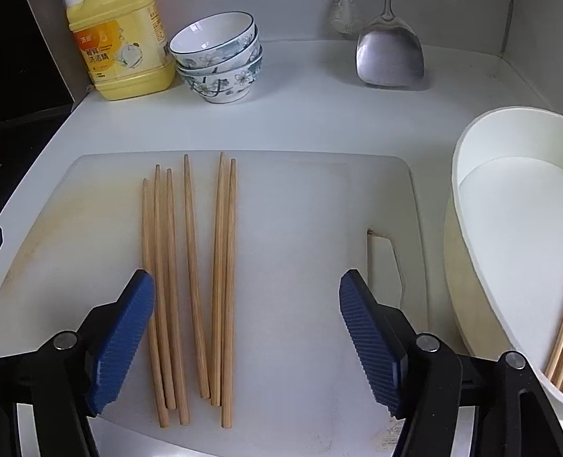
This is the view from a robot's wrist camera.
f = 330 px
Which is the far one, the spot at pixel (1, 87) or the cream oval basin near (479, 157)? Use a full sentence.
Answer: When the spot at pixel (1, 87) and the cream oval basin near (479, 157) are compared by camera distance, the farther is the spot at pixel (1, 87).
How far back from the lens is the spot at pixel (321, 318)? Use cm. Use a full sentence.
Answer: From where the picture was taken, the spot at pixel (321, 318) is about 22.5cm away.
Which one is more distant from the lens: the spot at pixel (300, 26) or the yellow detergent bottle near (121, 36)? Use a full sentence.
Answer: Between the spot at pixel (300, 26) and the yellow detergent bottle near (121, 36), the greater distance from the camera belongs to the spot at pixel (300, 26).
From this vantage point, how far off is the spot at pixel (216, 85)? Use cm. Use a full sentence.
Answer: From the look of it, the spot at pixel (216, 85) is 37.3cm from the camera.
how far between the white cutting board near (298, 395) and the spot at pixel (216, 85)
Use cm. Use a full sentence.
Answer: The distance from the white cutting board near (298, 395) to the spot at pixel (216, 85) is 35.2cm.
Seen from the camera, which is farther off, the spot at pixel (209, 107) or the white cutting board near (298, 395)? Use a full sentence.
Answer: When the spot at pixel (209, 107) and the white cutting board near (298, 395) are compared by camera distance, the farther is the spot at pixel (209, 107).
farther from camera: the spot at pixel (184, 236) or the steel spatula near (390, 52)? Use a full sentence.
Answer: Of the spot at pixel (184, 236) and the steel spatula near (390, 52), the more remote from the camera is the steel spatula near (390, 52).
If I'm looking through this camera, how far away is the spot at pixel (318, 398)? Use cm. Use a full sentence.
Answer: The distance between the lens and the spot at pixel (318, 398) is 19.2cm.
